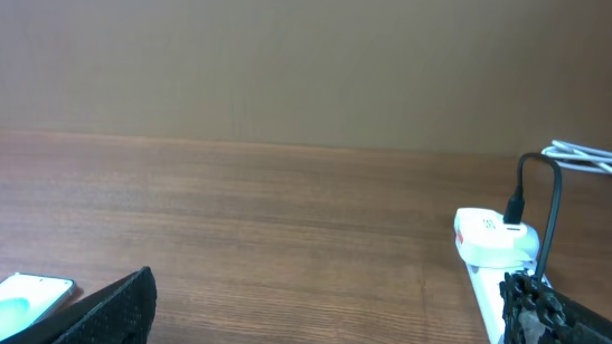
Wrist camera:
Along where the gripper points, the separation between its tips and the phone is 162 millimeters.
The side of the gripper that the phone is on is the left.
